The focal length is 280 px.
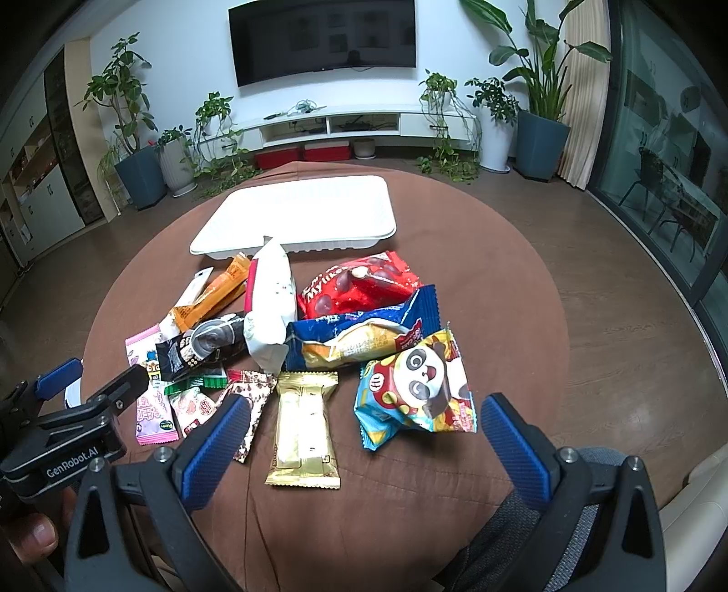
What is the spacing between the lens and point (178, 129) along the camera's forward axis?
1391 millimetres

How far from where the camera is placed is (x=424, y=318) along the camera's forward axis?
19.9 cm

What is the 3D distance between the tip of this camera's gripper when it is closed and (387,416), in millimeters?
48

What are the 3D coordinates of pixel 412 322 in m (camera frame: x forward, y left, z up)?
(0.199, -0.035, -0.006)

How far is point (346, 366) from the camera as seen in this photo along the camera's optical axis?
220mm

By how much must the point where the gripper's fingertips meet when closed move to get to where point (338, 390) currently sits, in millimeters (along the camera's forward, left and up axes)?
(77, 21, -22)

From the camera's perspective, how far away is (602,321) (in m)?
0.839

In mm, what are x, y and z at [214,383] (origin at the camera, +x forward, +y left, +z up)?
(200, 123, -57)

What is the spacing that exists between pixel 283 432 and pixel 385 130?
200.5 centimetres

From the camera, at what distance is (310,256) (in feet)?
1.063

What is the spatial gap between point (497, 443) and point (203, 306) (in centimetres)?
27.5

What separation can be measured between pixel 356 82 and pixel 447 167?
927 millimetres

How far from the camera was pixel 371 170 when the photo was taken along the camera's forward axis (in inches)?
20.00

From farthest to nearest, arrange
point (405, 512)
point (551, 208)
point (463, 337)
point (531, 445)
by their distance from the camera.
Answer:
point (551, 208), point (463, 337), point (405, 512), point (531, 445)

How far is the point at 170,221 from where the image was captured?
4.723 ft

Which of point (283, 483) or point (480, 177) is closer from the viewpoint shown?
point (283, 483)

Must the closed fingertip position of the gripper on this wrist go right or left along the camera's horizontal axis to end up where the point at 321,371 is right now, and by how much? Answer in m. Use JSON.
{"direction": "left", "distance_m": 0.034}

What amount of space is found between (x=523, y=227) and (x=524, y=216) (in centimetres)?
13.9

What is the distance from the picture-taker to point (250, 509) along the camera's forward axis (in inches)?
5.63

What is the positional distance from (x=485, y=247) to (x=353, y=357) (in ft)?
0.780

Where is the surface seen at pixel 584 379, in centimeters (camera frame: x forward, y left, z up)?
(69.6, -74.0, -21.9)

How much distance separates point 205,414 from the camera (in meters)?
0.183

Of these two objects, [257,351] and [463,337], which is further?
[463,337]

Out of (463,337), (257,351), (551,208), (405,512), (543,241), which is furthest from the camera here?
(551,208)

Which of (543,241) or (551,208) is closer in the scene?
(543,241)

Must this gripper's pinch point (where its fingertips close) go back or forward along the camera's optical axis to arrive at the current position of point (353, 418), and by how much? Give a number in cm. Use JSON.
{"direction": "forward", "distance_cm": 6.2}

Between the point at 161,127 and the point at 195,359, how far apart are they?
7.734ft
